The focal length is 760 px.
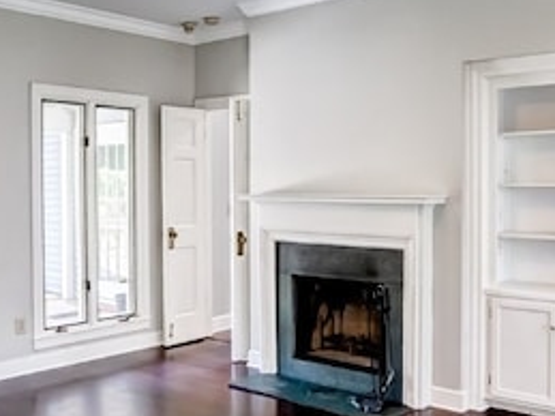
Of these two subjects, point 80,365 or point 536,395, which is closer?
point 536,395

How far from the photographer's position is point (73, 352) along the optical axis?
599cm

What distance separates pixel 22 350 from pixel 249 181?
6.95 ft

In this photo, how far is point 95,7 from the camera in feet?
19.2

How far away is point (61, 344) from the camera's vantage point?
233 inches

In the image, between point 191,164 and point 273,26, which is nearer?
point 273,26

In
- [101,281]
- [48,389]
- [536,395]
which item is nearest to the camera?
[536,395]

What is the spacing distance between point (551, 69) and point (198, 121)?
340 cm

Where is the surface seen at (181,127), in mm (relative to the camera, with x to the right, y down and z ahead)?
(-841, -707, 6701)

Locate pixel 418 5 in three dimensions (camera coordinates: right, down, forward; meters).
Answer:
(0.90, -1.28, 4.79)

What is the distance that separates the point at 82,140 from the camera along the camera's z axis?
6049mm

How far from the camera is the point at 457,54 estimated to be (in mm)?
4630

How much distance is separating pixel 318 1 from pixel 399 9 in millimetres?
689

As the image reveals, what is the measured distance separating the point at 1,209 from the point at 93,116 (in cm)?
107

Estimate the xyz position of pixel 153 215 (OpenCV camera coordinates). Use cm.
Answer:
(-106, 6, 658)

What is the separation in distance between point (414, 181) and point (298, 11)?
5.09 feet

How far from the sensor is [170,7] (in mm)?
5852

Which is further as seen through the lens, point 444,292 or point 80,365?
point 80,365

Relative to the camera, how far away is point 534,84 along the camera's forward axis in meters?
4.44

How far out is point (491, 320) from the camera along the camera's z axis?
461 cm

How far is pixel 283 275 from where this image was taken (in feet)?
17.9

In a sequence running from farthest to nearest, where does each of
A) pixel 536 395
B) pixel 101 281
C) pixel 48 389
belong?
pixel 101 281, pixel 48 389, pixel 536 395

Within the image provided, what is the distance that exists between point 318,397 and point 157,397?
106 centimetres
